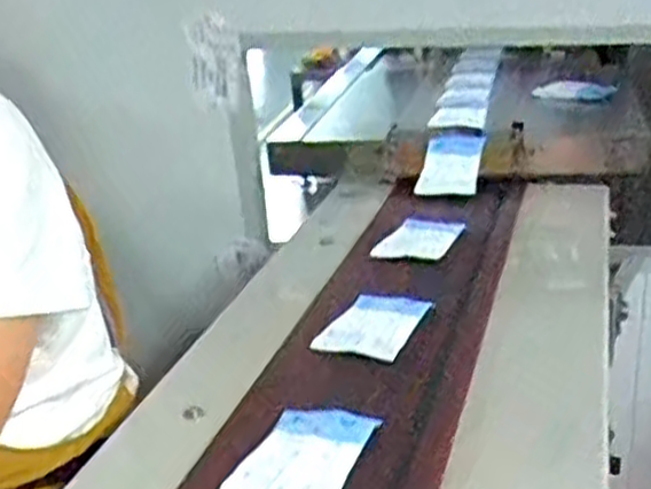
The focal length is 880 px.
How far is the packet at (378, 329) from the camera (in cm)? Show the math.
Endpoints: (310, 348), (432, 304)
Physical size ≈ 13.1 cm
Size in the image = √((432 − 310)² + (348 − 304)²) = 130 px
Distance from the camera = focal length × physical size ÷ size in the image = 880 × 13.1 ÷ 130 = 88.7 cm
